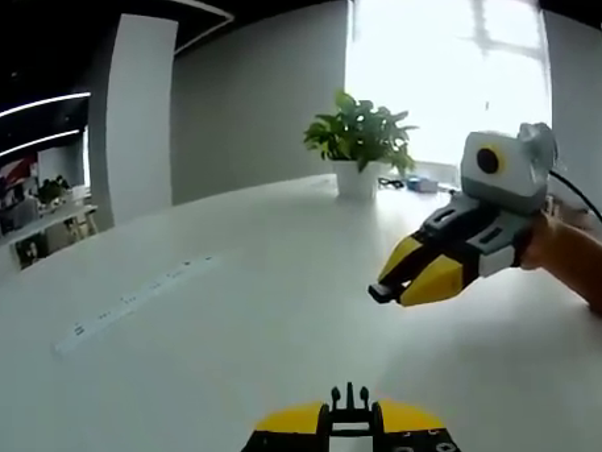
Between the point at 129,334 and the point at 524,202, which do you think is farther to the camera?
the point at 129,334

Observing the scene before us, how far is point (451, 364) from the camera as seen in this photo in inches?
7.13

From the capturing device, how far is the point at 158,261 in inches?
17.22

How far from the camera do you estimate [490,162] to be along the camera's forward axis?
18.3 centimetres

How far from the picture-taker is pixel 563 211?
122.1 centimetres

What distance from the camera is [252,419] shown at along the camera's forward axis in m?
0.15

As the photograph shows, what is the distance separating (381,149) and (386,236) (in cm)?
41.2

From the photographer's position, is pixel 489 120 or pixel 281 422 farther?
pixel 489 120

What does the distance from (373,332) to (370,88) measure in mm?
2474

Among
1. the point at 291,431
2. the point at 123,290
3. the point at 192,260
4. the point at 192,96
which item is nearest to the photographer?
the point at 291,431

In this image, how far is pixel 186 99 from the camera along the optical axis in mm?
3121

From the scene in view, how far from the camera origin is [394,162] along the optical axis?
0.87 metres

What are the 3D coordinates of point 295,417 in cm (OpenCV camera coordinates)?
(-0.4, 6.6, 8.2)

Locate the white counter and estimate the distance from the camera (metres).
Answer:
(173, 338), 0.238 metres

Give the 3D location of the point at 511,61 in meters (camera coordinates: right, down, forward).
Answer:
(1.623, -1.497, 1.524)

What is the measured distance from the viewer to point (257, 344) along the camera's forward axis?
228 mm

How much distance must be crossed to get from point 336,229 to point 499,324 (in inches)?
14.63

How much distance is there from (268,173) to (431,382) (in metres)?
2.76
